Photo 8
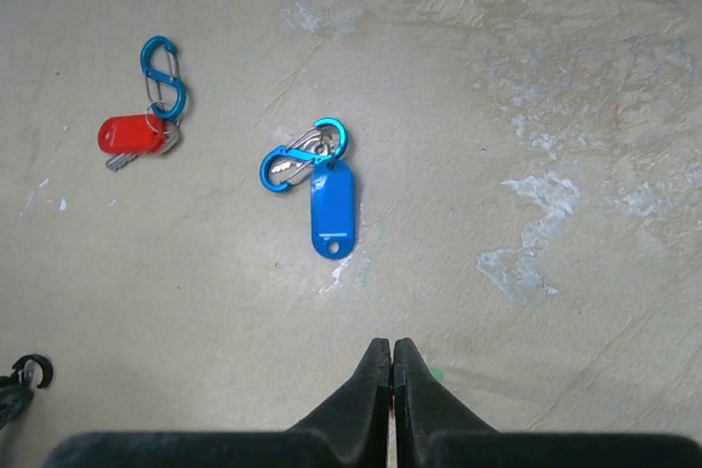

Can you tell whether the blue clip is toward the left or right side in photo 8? left
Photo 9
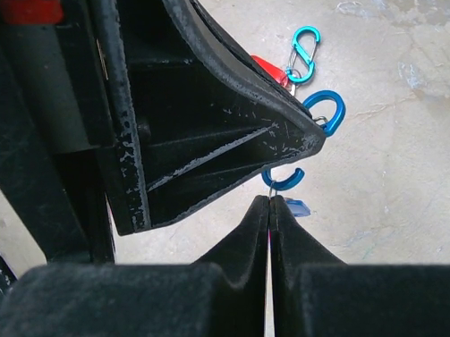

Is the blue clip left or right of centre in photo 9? right
